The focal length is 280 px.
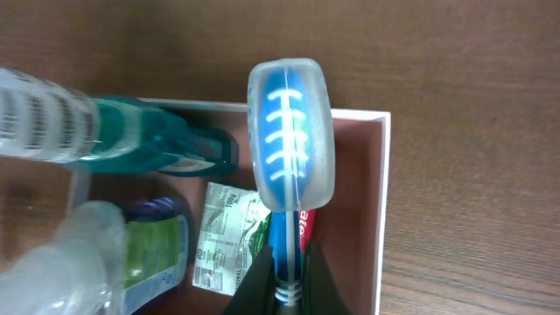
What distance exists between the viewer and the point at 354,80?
0.25 meters

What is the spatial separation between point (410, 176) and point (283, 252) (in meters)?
0.19

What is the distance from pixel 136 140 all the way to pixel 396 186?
0.651 ft

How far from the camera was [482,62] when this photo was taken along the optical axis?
0.24 metres

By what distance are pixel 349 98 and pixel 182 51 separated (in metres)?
0.17

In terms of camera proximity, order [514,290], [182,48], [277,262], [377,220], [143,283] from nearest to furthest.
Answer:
[277,262]
[377,220]
[143,283]
[514,290]
[182,48]

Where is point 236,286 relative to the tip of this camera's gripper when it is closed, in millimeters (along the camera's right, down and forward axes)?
(-31, 63, 119)

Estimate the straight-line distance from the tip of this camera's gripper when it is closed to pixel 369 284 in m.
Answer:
0.09

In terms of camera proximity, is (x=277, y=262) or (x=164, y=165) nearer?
(x=277, y=262)

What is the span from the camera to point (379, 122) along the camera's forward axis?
16.0cm

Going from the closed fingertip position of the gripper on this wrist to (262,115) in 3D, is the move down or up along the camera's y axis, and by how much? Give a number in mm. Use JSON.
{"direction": "up", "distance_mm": 46}

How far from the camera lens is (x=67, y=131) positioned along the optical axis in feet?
0.36

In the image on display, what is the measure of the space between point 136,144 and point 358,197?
175 millimetres

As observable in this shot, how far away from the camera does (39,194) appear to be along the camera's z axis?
294mm

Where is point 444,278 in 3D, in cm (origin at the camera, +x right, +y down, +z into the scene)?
(13.1, 9.6, 22.2)

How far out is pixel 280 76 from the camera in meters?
0.08

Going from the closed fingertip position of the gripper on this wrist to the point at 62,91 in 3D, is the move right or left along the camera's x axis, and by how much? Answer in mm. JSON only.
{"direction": "left", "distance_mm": 83}

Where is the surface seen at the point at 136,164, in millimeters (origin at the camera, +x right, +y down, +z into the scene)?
(-72, 4, 144)

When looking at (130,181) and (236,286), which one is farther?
(130,181)

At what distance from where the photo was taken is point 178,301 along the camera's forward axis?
253 mm

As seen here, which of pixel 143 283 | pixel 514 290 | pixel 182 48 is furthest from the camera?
pixel 182 48

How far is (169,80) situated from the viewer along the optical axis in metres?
0.28

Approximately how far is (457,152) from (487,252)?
0.08 meters

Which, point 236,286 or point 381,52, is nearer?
point 236,286

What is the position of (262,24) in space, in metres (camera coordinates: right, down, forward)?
(-0.015, -0.128, 0.276)

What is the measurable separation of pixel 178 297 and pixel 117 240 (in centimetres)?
11.7

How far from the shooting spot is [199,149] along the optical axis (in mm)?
186
